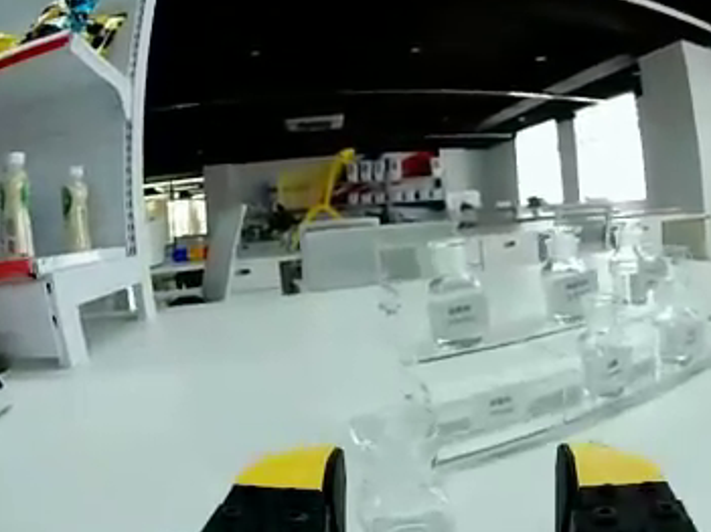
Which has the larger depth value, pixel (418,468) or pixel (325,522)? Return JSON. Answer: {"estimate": "pixel (418,468)"}
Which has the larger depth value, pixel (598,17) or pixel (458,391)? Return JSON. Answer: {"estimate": "pixel (598,17)"}
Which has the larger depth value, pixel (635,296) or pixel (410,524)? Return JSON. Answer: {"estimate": "pixel (635,296)"}
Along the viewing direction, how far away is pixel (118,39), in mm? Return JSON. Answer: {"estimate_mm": 801}
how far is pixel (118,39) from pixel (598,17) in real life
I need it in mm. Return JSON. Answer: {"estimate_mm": 3958}
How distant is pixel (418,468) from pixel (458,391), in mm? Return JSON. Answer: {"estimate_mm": 140}
